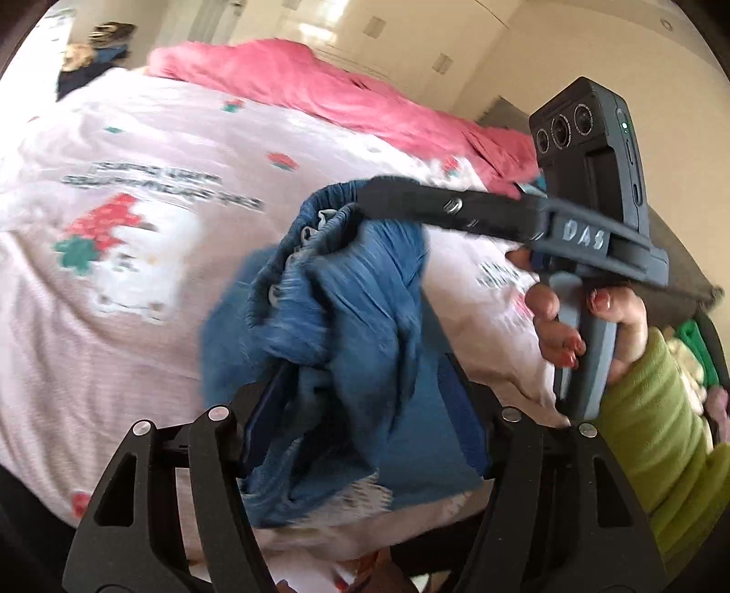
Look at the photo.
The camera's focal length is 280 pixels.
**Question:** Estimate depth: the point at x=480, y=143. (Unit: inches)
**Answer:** around 42.0 inches

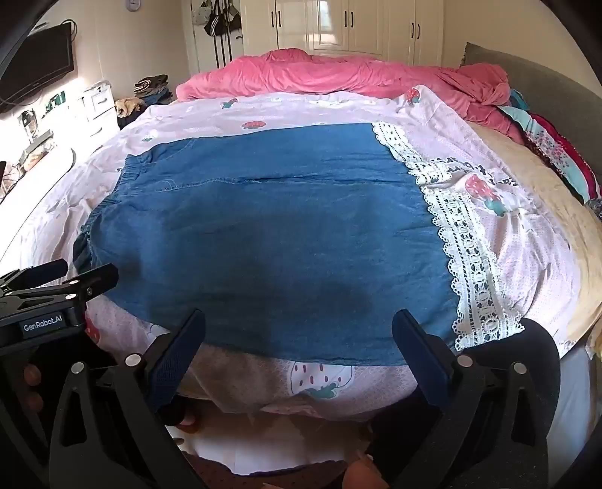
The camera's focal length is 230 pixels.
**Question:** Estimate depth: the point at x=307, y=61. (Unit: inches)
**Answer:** around 29.9 inches

